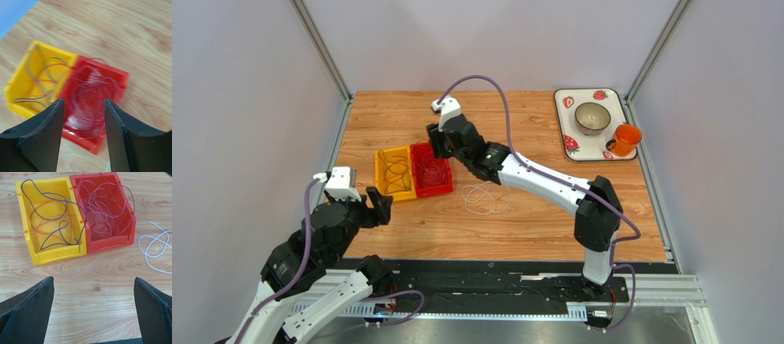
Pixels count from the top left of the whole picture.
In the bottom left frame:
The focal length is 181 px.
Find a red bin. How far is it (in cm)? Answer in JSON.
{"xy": [110, 241], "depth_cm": 42.3}
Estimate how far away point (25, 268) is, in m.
0.41
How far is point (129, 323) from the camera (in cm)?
41.0
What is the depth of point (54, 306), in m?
0.39
